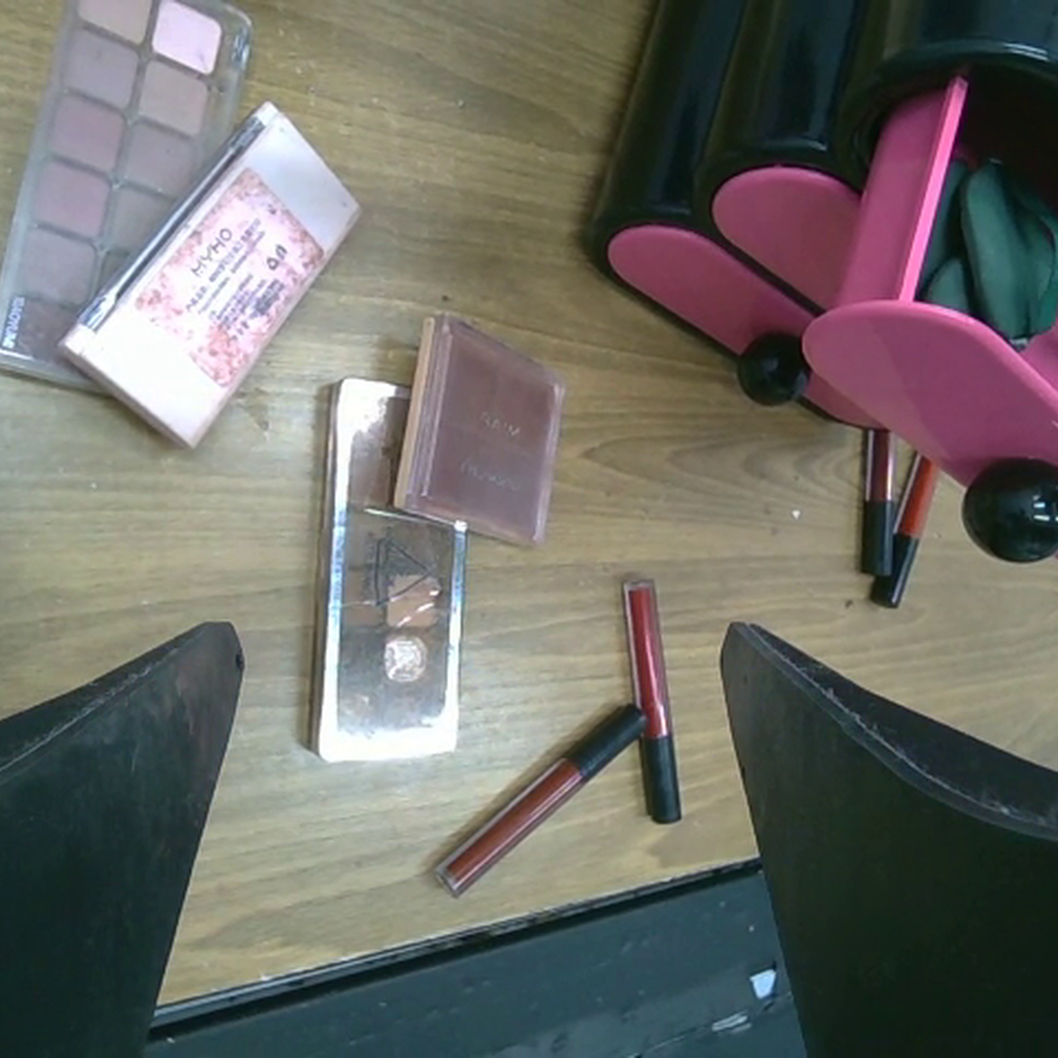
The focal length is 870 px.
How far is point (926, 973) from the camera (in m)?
0.077
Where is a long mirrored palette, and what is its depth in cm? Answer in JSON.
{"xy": [382, 664], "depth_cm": 29.8}
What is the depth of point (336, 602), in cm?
28.9
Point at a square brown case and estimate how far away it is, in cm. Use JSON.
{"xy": [486, 424], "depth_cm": 30.6}
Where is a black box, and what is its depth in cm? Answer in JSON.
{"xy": [730, 102], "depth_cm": 28.3}
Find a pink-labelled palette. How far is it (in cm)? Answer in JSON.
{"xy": [212, 267], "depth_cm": 25.6}
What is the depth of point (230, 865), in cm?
28.1
